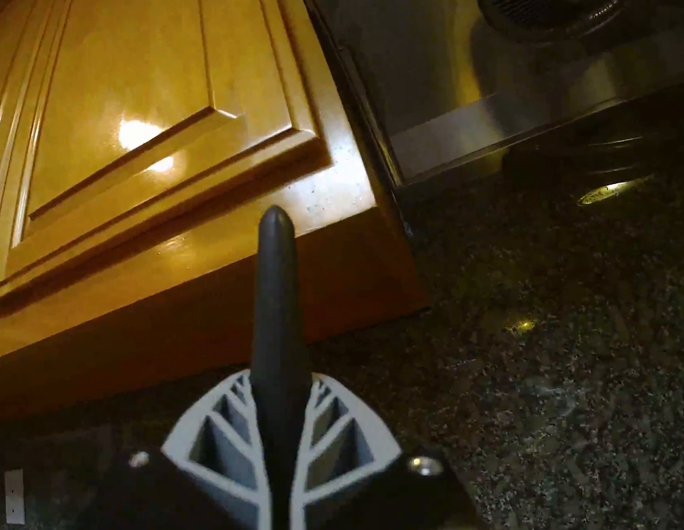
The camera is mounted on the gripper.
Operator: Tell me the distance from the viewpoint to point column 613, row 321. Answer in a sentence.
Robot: Judging by eye, point column 613, row 321 is 439 mm from the camera.
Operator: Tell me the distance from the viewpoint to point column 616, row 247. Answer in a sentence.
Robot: Judging by eye, point column 616, row 247 is 462 mm from the camera.
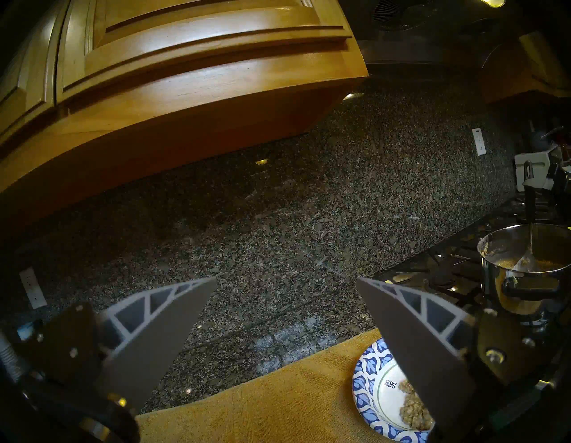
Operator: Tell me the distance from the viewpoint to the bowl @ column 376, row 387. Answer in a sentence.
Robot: Judging by eye, the bowl @ column 376, row 387 is 281 mm from the camera.
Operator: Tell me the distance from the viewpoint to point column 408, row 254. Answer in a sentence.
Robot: Judging by eye, point column 408, row 254 is 689 mm from the camera.
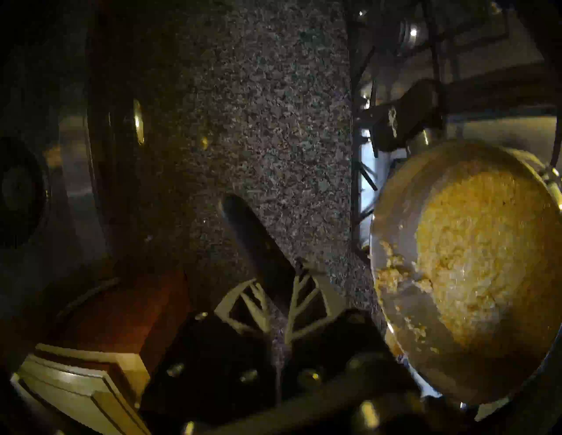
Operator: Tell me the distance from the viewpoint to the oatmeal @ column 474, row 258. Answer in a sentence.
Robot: Judging by eye, the oatmeal @ column 474, row 258 is 167 mm from the camera.
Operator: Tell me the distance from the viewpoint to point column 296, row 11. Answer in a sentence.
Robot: Judging by eye, point column 296, row 11 is 433 mm from the camera.
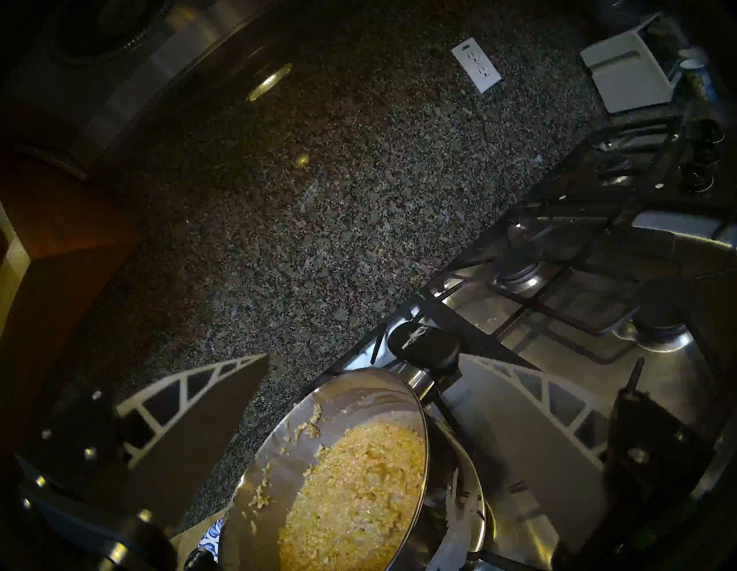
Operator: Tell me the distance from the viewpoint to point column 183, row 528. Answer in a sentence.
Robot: Judging by eye, point column 183, row 528 is 463 mm from the camera.
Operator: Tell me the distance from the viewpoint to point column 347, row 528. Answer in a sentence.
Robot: Judging by eye, point column 347, row 528 is 197 mm from the camera.
